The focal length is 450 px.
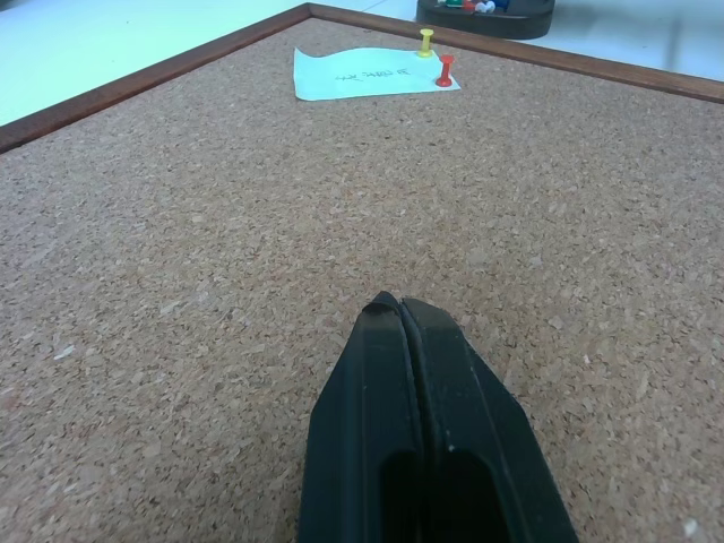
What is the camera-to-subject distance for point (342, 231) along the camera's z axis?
13.7 cm

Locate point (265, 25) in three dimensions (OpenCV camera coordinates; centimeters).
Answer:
(-6.0, -15.2, 26.8)

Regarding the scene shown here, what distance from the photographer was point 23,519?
0.272 feet

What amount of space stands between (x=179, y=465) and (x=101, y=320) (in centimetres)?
4.8

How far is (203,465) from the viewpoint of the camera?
0.089 m

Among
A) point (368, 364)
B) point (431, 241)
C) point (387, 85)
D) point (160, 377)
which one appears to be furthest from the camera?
point (387, 85)

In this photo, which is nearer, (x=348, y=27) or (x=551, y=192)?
(x=551, y=192)

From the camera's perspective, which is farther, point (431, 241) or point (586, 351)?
point (431, 241)

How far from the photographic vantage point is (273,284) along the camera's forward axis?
0.123m

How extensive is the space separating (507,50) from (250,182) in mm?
162

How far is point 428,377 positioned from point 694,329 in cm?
8.3

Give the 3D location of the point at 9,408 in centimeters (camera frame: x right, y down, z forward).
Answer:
(-7.9, 3.0, 9.8)

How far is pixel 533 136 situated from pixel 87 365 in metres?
0.168

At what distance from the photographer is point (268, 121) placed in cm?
18.6

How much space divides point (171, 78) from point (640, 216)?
0.217m

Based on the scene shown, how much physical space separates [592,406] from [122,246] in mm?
134

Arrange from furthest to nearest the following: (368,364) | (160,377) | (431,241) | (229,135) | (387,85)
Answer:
(387,85) > (229,135) > (431,241) > (160,377) > (368,364)

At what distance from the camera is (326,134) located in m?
0.178

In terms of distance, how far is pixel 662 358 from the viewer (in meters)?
0.105

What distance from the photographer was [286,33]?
26.4 centimetres

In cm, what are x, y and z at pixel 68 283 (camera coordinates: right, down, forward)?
(-8.3, 0.2, 12.4)

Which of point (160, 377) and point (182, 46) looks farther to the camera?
point (182, 46)

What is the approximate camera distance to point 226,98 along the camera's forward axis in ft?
0.665
